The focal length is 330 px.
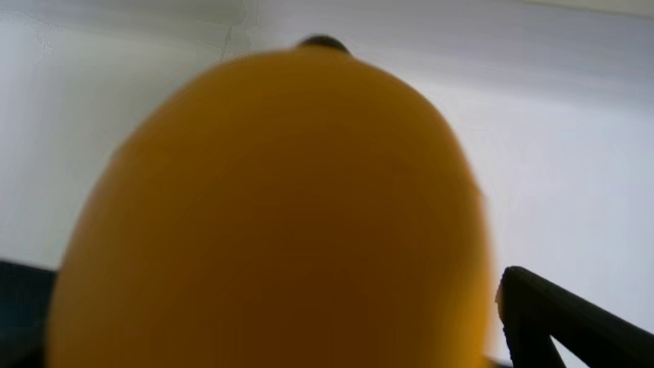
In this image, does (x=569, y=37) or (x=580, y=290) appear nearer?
(x=580, y=290)

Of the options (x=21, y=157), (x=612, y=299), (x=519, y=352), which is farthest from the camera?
(x=21, y=157)

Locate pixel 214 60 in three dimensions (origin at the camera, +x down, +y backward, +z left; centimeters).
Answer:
(-7.3, -19.4, 6.2)

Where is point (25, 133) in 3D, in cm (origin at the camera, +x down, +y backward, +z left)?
(-2.9, -18.6, 16.7)

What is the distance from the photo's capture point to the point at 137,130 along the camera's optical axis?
18.0 cm

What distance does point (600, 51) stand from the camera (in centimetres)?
18.7

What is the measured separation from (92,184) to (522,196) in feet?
0.737

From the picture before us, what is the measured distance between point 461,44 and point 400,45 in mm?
35

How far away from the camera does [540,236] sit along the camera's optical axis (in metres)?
0.161

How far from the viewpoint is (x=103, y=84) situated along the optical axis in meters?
0.193

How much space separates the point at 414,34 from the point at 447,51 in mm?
22

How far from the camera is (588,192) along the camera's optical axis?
166 millimetres

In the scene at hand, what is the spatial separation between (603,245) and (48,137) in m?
0.297

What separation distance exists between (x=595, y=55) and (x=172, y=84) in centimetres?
24.2

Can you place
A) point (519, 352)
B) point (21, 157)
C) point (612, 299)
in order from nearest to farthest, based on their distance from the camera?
point (519, 352), point (612, 299), point (21, 157)

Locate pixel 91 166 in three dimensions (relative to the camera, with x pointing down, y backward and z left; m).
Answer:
(-0.010, -0.179, 0.124)

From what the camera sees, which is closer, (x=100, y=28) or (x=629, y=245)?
(x=629, y=245)

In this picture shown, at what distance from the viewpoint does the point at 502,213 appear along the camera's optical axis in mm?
164

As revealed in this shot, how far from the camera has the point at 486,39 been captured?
0.191 m

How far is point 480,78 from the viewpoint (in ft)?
0.606

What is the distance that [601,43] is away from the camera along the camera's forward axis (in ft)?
0.618

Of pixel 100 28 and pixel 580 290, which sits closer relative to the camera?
pixel 580 290

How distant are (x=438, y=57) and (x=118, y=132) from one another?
186 millimetres
